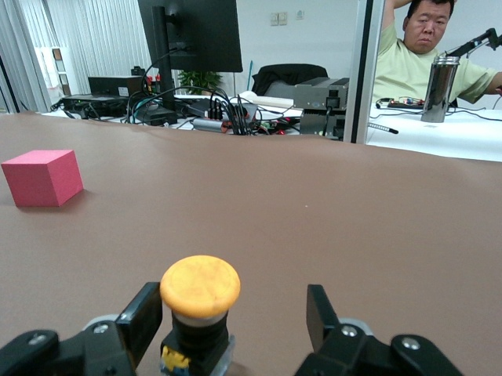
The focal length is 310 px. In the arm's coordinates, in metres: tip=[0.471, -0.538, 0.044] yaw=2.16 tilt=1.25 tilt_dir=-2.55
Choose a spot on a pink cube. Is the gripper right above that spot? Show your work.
Pink cube: at (42, 178)
Spot straight below the gripper: (234, 306)
Gap right in the picture ≈ -0.250 m
Gap up in the picture ≈ 0.223 m
Picture right, in the arm's axes = (cos(yaw), sin(yaw)) = (cos(2.16), sin(2.16)) = (-0.556, 0.831)
Picture up, in the arm's axes = (-sin(yaw), cos(yaw)) = (-0.831, -0.556)
Move = gap right * picture right + gap up * picture up = -0.250 * (-0.556, 0.831) + 0.223 * (-0.831, -0.556) = (-0.046, -0.332) m
Goal = tip + move = (0.471, -0.538) + (-0.046, -0.332) = (0.425, -0.870) m
Length of the move = sqrt((-0.046)^2 + (-0.332)^2) = 0.335 m
Lined up (within 0.02 m)? 0.335 >= 0.02, so no
